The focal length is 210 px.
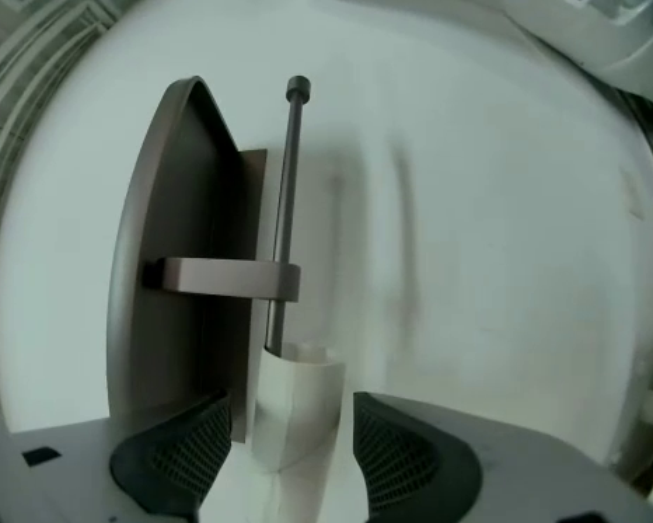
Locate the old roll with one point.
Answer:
(296, 418)

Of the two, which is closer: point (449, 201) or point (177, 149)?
point (177, 149)

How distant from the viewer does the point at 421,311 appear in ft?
0.581

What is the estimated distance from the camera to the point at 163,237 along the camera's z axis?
101 millimetres

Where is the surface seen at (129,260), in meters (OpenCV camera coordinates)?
(-0.096, -0.004, 0.077)

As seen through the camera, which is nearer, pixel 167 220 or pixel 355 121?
pixel 167 220

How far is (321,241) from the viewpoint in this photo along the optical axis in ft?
0.606

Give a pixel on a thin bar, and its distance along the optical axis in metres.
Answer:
(285, 208), 0.127 metres

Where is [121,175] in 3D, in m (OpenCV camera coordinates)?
(-0.298, -0.143, 0.220)

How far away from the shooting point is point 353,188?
0.198m

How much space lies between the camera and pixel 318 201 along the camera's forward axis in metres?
0.194

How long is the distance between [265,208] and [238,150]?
0.079 m

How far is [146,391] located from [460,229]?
27.9 centimetres

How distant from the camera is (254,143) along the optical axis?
208mm

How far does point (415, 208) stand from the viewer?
0.648ft

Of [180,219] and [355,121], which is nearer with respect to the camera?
[180,219]

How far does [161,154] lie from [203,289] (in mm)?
83

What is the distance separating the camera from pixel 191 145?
12.4 centimetres

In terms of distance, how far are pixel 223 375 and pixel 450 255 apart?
0.232 metres
